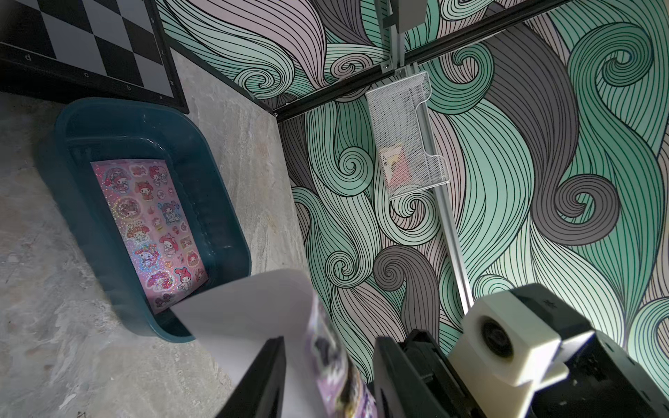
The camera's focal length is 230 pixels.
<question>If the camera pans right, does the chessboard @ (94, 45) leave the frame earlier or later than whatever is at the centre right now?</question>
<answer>earlier</answer>
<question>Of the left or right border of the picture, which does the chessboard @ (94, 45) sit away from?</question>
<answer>right</answer>
